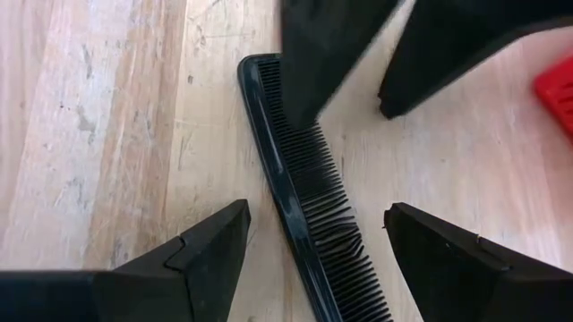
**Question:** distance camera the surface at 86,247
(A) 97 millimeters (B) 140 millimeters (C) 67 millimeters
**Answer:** (A) 97 millimeters

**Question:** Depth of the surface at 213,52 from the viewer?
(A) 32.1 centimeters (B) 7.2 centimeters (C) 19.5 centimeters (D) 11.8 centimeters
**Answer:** (D) 11.8 centimeters

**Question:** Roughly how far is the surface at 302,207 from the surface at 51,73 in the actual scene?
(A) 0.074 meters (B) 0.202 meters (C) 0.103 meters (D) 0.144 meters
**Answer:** (C) 0.103 meters

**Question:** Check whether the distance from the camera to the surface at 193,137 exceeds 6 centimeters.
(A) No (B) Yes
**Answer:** (B) Yes

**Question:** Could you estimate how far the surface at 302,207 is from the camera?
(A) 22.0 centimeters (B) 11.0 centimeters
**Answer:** (B) 11.0 centimeters

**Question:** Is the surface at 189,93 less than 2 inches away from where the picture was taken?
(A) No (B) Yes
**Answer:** (A) No

